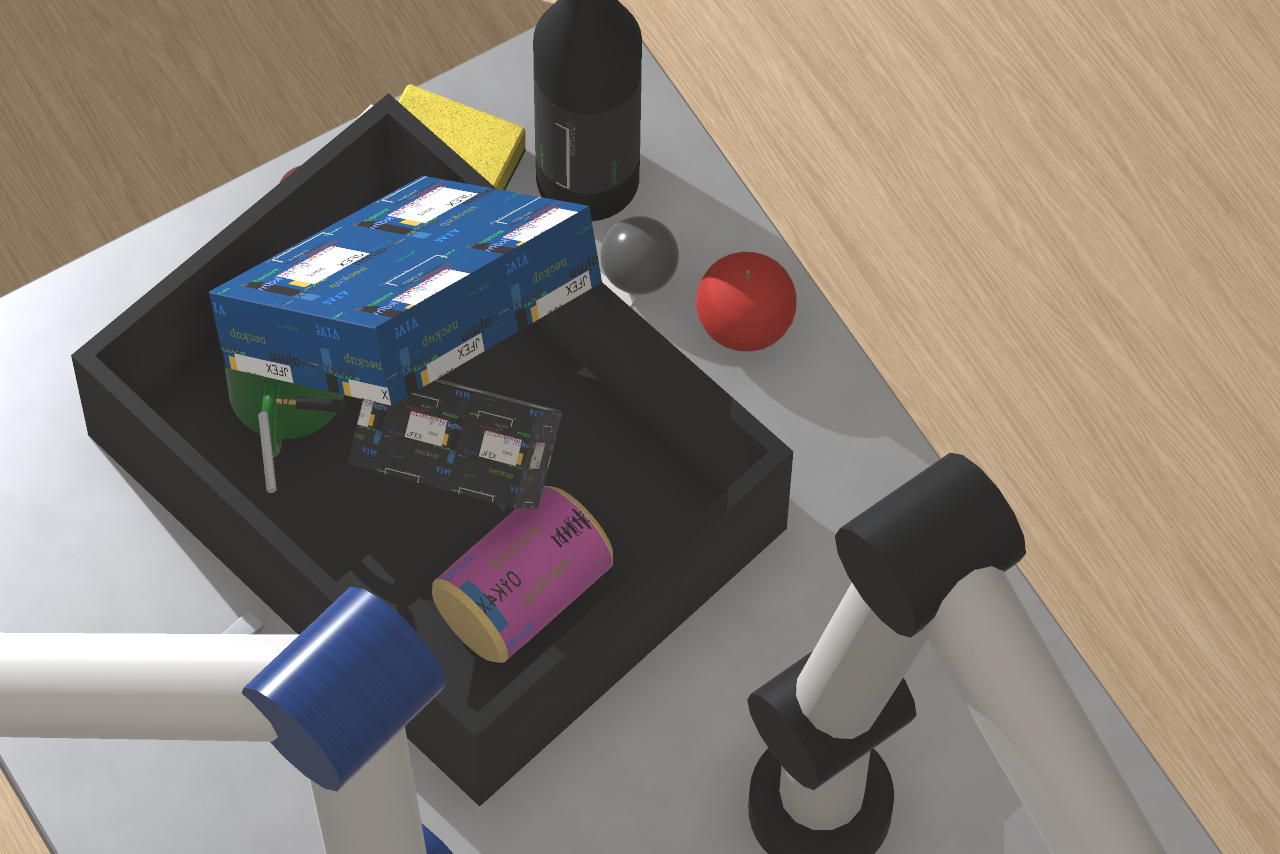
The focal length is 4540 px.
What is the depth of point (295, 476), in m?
3.207
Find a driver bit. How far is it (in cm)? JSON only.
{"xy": [267, 452], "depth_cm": 311.3}
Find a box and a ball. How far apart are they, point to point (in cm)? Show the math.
Box: at (406, 289), depth: about 301.7 cm
Ball: at (639, 255), depth: about 323.5 cm
Difference across the image: about 15.8 cm
Depth difference = 323.5 - 301.7 = 21.8 cm
Distance = sqrt(difference across the image^2 + depth difference^2) = sqrt(15.8^2 + 21.8^2) = 26.9 cm
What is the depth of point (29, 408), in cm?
323.5
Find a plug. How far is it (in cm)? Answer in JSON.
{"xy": [315, 403], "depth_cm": 313.5}
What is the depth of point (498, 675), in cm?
313.8
